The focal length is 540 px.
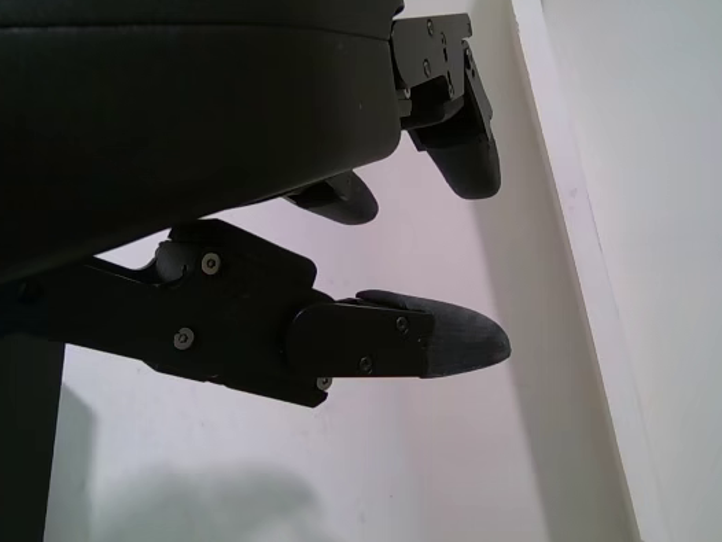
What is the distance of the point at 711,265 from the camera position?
50.1 centimetres

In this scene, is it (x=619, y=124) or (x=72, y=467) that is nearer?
(x=72, y=467)

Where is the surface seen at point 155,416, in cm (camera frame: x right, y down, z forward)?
(-10.3, 7.3, 26.7)

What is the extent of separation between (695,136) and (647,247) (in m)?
0.12

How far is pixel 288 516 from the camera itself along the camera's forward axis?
346 millimetres

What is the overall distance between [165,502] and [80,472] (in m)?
0.05

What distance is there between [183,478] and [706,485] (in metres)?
0.45

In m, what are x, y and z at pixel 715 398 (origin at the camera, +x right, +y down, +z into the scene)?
(0.318, 0.115, 0.483)

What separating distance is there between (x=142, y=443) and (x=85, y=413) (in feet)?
0.11

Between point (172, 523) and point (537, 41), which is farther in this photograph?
point (537, 41)

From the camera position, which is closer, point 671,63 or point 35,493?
point 35,493

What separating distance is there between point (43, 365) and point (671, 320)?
0.51 metres

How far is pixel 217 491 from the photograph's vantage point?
0.967ft

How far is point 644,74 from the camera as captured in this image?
54.2 cm

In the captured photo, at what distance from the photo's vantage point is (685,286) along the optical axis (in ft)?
1.65

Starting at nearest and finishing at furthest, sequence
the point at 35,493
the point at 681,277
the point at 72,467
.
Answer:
the point at 35,493 < the point at 72,467 < the point at 681,277

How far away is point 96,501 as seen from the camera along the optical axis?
0.23 m

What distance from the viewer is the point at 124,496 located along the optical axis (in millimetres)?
243

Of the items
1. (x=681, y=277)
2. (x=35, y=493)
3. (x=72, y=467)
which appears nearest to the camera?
(x=35, y=493)

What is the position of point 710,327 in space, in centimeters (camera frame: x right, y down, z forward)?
(32.0, 5.2, 49.3)

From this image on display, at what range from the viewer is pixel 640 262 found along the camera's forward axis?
0.52 metres

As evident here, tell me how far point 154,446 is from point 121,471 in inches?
0.84

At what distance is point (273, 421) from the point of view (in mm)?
349
